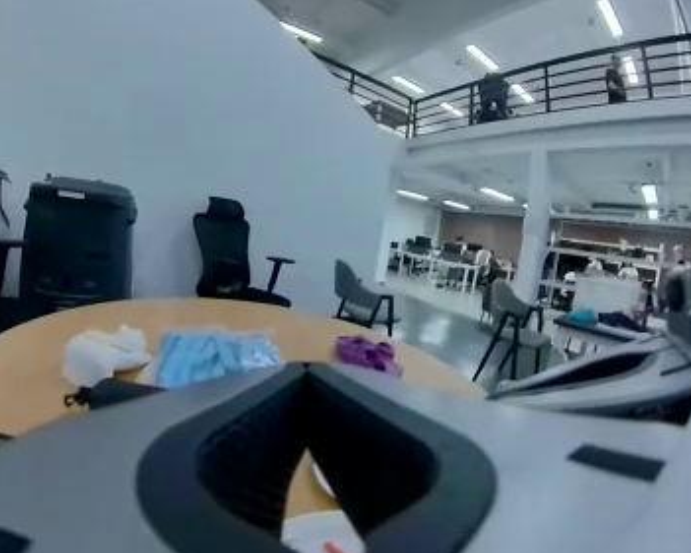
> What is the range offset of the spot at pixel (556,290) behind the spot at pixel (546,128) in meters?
approx. 0.64 m
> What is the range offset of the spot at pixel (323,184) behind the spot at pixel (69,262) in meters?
approx. 1.67 m
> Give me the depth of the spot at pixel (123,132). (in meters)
approx. 1.52 m
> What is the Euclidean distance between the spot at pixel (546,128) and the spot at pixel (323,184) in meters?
approx. 2.73 m
